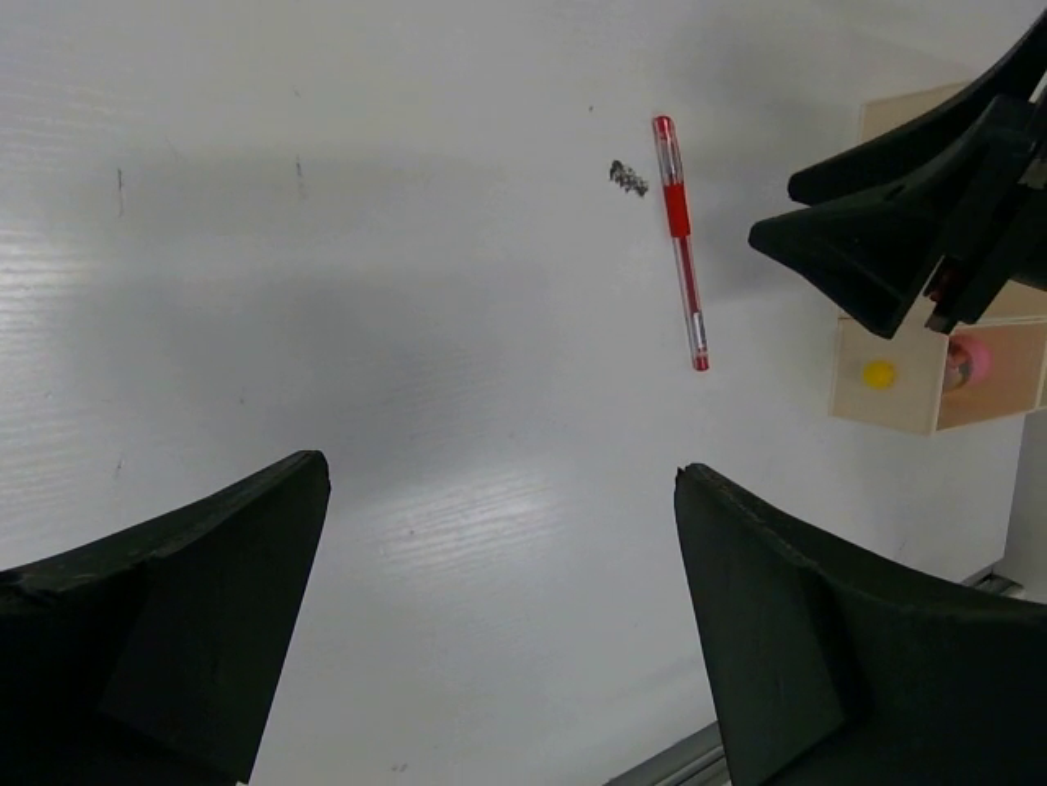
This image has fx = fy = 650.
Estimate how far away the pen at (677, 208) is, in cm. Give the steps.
True span ≈ 14.8 cm
Endpoints: (663, 117), (703, 371)
Span in the image = √((703 − 663)² + (371 − 117)²) = 257 px
Depth = focal length × true span / span in the image = 650 × 14.8 / 257 = 37.4 cm
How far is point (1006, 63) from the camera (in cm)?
23.7
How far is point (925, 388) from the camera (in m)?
0.423
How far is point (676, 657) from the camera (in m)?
0.441
